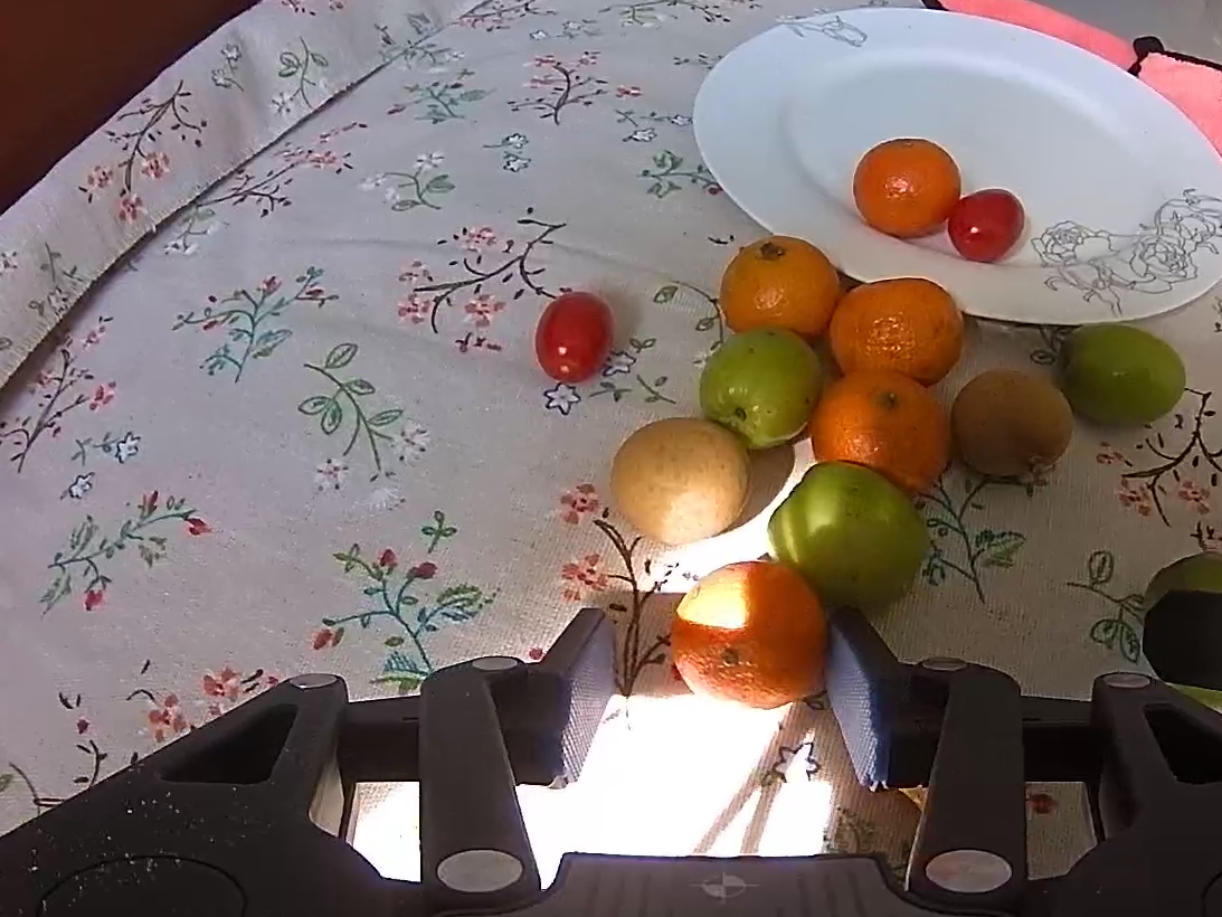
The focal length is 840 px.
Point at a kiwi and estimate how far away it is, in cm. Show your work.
Position in the image: (1010, 422)
Opposite edges: (1011, 368), (1011, 482)
Size in the image = 482 - 368 = 114 px
Actual size ≈ 2.8 cm
Depth = focal length * actual size / size in the image = 840 * 2.8 / 114 = 20.6 cm
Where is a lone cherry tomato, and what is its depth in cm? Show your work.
Position in the image: (570, 332)
Opposite edges: (539, 319), (611, 355)
Size in the image = sqrt((611 - 539)^2 + (355 - 319)^2) = 80 px
Actual size ≈ 2.1 cm
Depth = focal length * actual size / size in the image = 840 * 2.1 / 80 = 22.1 cm
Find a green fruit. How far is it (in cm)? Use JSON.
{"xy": [1124, 372], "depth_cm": 20.4}
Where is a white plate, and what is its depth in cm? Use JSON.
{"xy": [1039, 103], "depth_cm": 31.8}
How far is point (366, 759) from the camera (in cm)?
8.8
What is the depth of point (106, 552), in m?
0.17
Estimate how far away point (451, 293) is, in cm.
23.3
